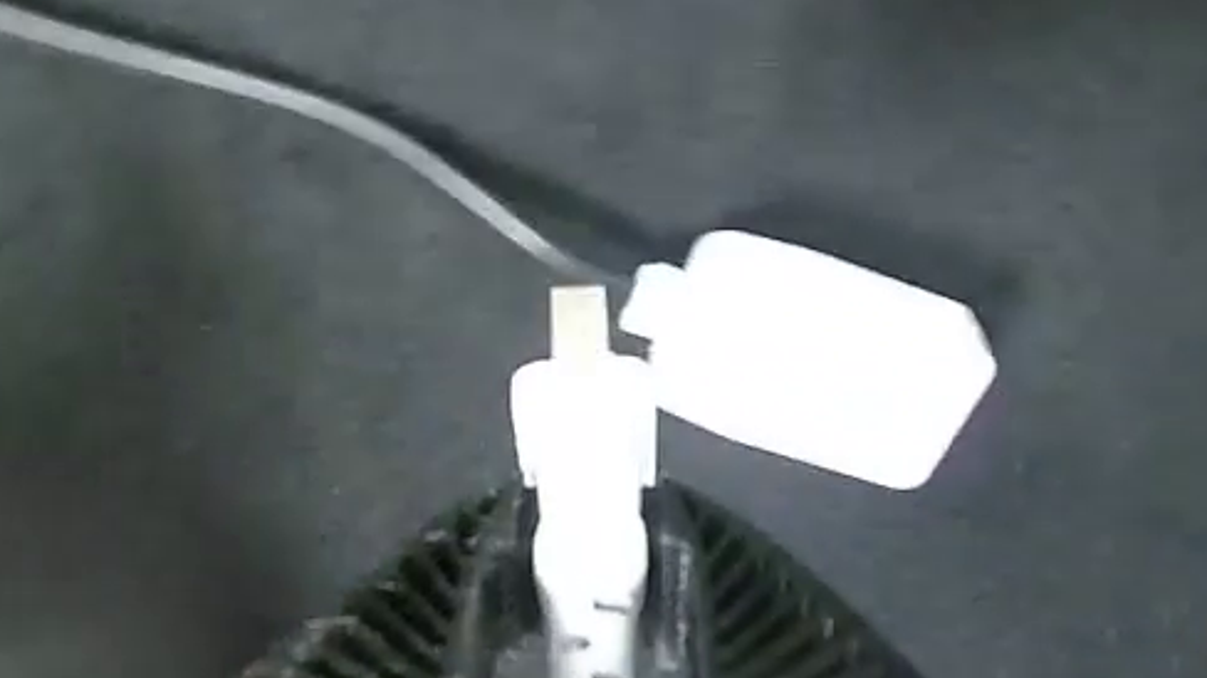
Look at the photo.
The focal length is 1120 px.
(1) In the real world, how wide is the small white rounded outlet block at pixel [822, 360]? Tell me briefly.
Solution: 0.034 m wide.
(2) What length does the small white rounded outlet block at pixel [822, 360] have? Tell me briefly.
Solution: About 0.059 m, I think.
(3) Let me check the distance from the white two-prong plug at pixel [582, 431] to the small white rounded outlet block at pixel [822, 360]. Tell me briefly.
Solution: It comes to 0.070 m.
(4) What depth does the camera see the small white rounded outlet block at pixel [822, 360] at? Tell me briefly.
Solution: Approximately 0.178 m.
